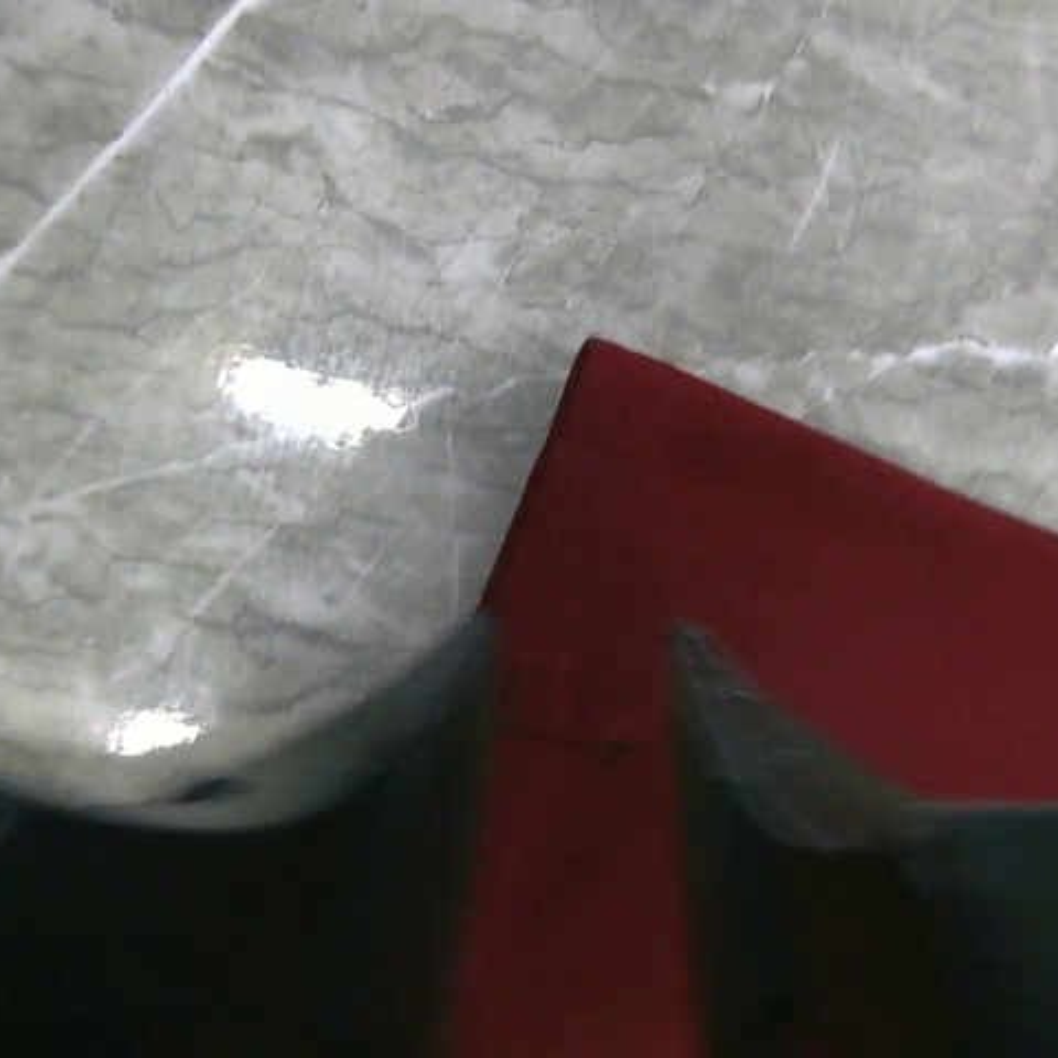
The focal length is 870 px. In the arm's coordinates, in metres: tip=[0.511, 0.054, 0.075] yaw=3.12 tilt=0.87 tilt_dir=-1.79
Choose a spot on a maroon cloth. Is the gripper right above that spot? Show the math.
Maroon cloth: at (981, 655)
Spot straight below the gripper: (539, 604)
Offset right in the image ≈ 0.116 m
Offset up in the image ≈ -0.015 m
Image right, in the arm's axes = (cos(yaw), sin(yaw)) = (cos(3.12), sin(3.12)) = (-1.000, 0.022)
Image up, in the arm's axes = (-sin(yaw), cos(yaw)) = (-0.022, -1.000)
Move = offset right · image right + offset up · image up = 0.116 · (-1.000, 0.022) + (-0.015) · (-0.022, -1.000) = (-0.116, 0.018) m
Goal = tip + move = (0.511, 0.054) + (-0.116, 0.018) = (0.395, 0.072) m
Distance to move = √((-0.116)² + 0.018²) = 0.117 m
Lined up (within 0.02 m)? 0.117 ≥ 0.02, so no
